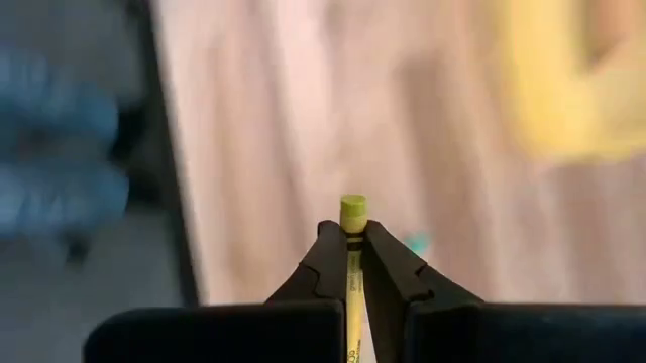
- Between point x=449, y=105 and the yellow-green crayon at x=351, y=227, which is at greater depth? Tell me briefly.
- Point x=449, y=105, I'd say.
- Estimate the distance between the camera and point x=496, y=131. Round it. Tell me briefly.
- 10 inches from the camera.
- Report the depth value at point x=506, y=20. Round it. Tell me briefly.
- Looks like 10 inches.
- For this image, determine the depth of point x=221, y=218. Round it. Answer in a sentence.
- I'd say 10 inches.
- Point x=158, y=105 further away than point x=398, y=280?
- Yes
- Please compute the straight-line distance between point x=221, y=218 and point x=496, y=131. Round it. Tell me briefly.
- About 9 inches, straight-line.
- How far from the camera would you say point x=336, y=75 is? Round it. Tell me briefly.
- 10 inches.
